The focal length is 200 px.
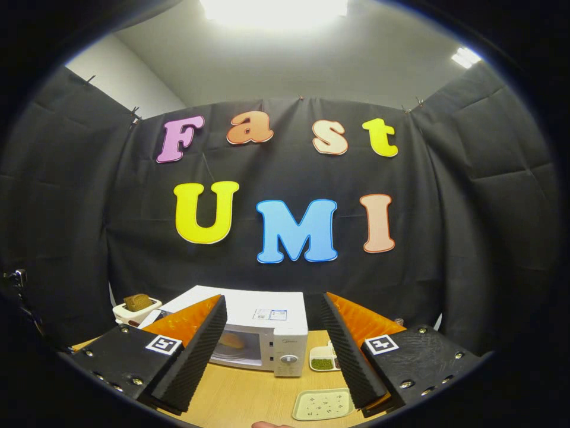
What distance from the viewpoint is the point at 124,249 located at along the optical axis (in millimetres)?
695

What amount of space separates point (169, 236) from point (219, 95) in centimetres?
206.6

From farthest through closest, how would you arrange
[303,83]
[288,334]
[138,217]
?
[303,83], [138,217], [288,334]

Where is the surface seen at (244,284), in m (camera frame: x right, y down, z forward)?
(-0.169, 0.342, 0.746)

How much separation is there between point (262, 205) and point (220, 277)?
0.401 metres

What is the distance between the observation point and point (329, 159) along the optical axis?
32.89 inches

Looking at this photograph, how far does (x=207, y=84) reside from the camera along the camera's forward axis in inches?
61.33

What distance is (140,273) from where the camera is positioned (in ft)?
2.296

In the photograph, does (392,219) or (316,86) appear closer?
(392,219)

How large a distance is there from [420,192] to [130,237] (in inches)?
57.86

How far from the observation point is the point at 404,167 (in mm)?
821

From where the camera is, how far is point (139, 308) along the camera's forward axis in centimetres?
42.2

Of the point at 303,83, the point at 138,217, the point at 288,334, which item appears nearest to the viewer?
the point at 288,334

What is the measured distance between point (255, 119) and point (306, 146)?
1.021ft

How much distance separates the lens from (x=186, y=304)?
17.16 inches

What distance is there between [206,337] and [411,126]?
1.269 metres

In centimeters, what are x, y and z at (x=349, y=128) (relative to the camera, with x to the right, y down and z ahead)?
(34.5, -50.9, 86.6)

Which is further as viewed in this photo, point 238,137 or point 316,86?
point 316,86

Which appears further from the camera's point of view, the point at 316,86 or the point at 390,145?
the point at 316,86

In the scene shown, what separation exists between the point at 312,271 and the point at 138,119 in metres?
1.420

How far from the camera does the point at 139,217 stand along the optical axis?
2.422 ft

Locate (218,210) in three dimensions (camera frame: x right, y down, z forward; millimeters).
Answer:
(-285, -20, 775)

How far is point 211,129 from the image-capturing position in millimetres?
830
